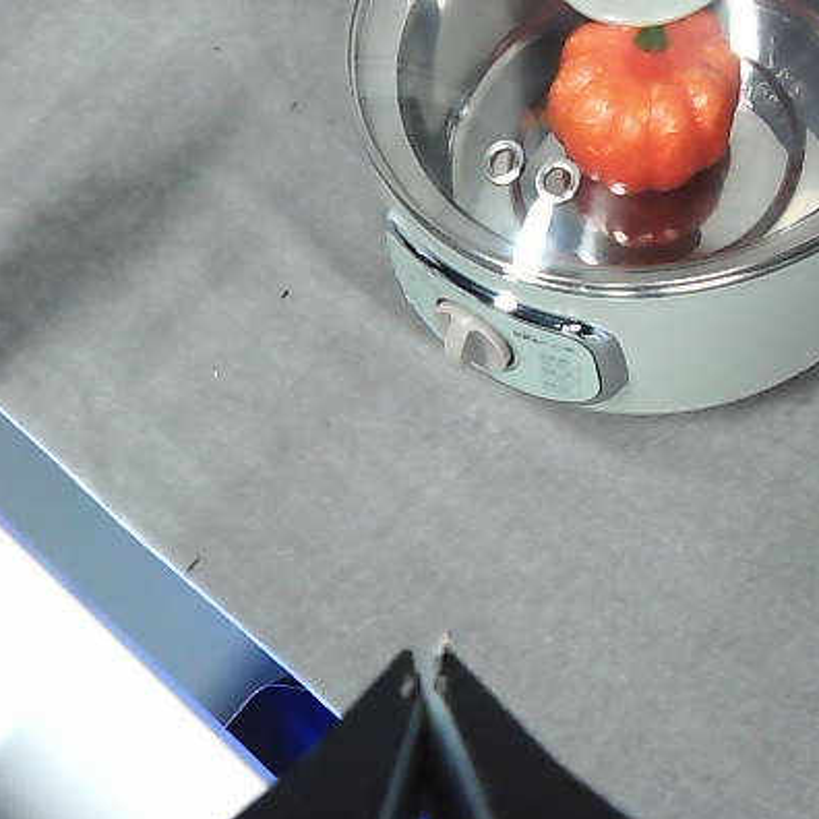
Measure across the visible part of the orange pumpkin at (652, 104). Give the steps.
Actual span ≈ 8.2 cm
Endpoints: (544, 116), (740, 95)
Span in the image = √((740 - 544)² + (116 - 95)²) = 197 px
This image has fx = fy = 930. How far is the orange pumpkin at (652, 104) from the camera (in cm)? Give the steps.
Depth = focal length × actual span / span in the image = 930 × 8.2 / 197 = 38.7 cm
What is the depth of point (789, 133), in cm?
45.8
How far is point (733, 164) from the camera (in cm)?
46.0
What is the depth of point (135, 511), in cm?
50.3
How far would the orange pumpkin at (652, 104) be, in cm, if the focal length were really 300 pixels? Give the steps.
Depth = focal length × actual span / span in the image = 300 × 8.2 / 197 = 12.5 cm
